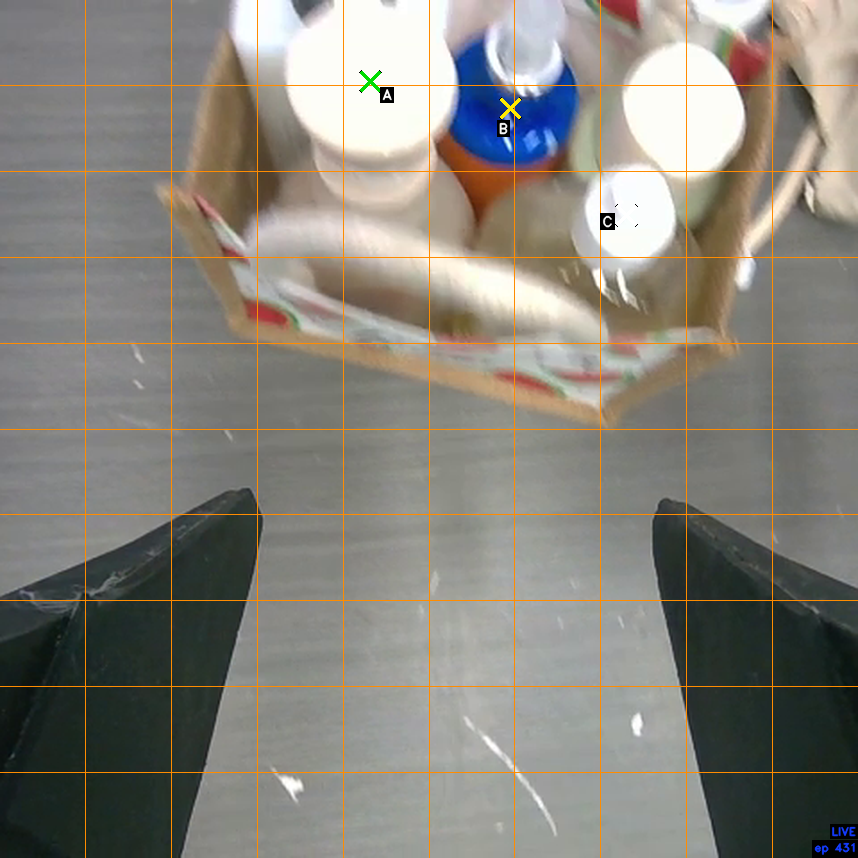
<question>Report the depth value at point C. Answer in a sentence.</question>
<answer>I'd say 9 inches.</answer>
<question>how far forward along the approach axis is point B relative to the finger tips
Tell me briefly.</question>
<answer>7 inches from the fingertips.</answer>
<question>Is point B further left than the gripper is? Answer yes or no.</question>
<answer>no</answer>
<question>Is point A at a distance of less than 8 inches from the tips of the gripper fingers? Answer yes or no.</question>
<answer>yes</answer>
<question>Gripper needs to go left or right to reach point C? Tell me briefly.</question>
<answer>Confirmed: right.</answer>
